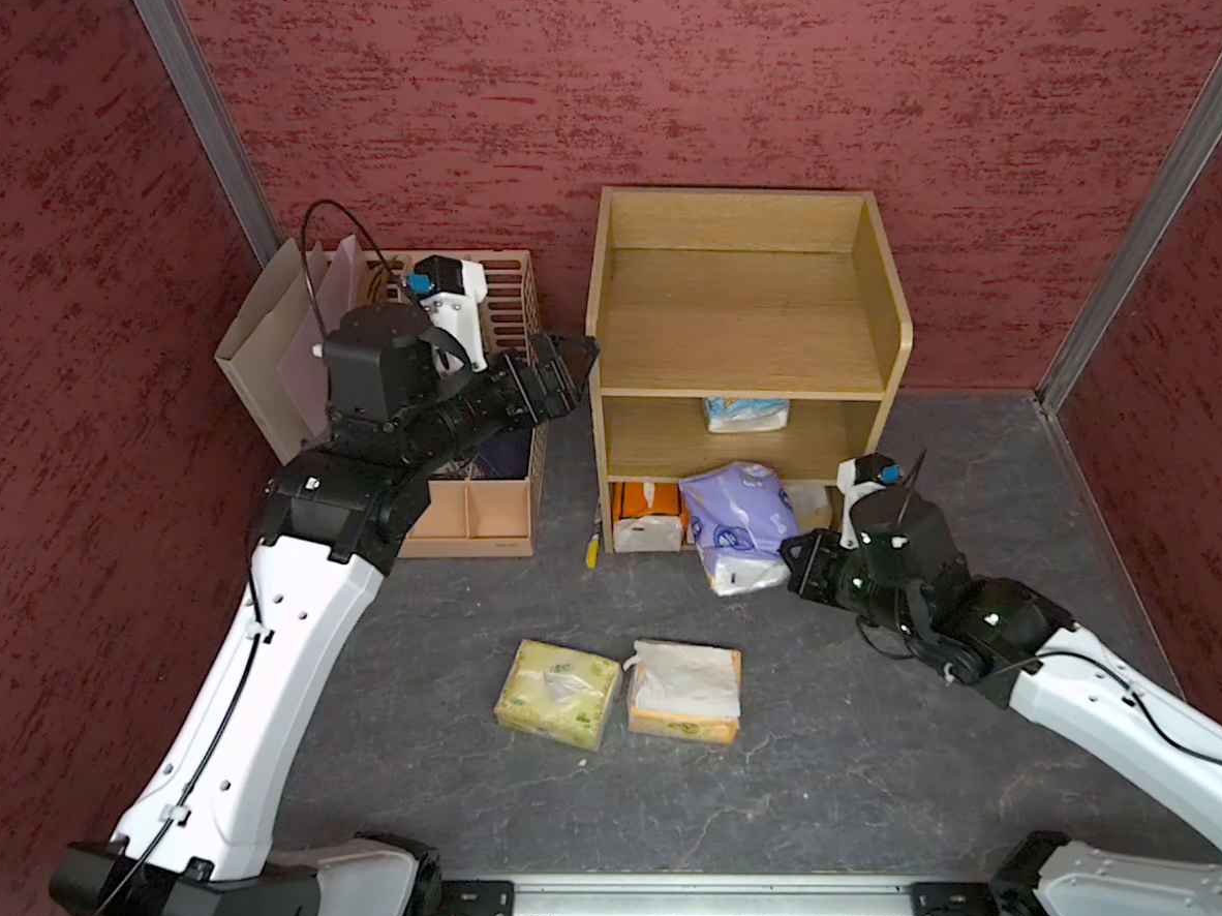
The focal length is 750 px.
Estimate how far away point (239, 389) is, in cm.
86.9
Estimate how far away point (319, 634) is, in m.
0.44
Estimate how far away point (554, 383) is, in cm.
58.0
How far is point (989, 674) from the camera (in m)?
0.54
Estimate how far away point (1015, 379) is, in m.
1.26
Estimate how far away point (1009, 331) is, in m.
1.18
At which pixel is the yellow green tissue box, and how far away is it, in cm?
(543, 684), 85.6 cm
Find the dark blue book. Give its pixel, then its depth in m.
(512, 462), 1.041 m
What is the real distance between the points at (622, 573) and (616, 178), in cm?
52.2
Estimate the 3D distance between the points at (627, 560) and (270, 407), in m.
0.48
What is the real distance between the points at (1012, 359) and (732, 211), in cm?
60.7
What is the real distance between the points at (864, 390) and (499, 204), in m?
0.56
